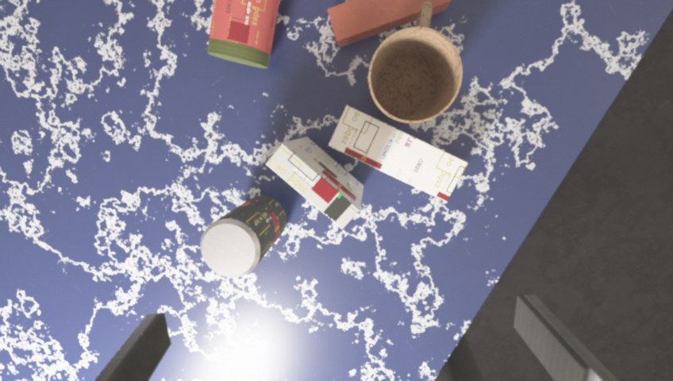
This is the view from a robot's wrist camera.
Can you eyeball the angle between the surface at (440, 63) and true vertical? 3°
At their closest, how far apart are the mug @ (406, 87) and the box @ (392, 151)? 0.009 meters
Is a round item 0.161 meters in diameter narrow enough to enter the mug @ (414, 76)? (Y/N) N
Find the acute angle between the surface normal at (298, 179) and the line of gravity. 0°
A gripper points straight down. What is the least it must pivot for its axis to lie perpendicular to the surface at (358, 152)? 0°
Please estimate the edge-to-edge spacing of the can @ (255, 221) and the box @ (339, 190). 0.067 meters
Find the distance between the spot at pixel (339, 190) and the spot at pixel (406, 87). 0.174 meters
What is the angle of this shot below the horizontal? 77°
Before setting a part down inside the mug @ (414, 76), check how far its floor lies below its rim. 0.106 meters
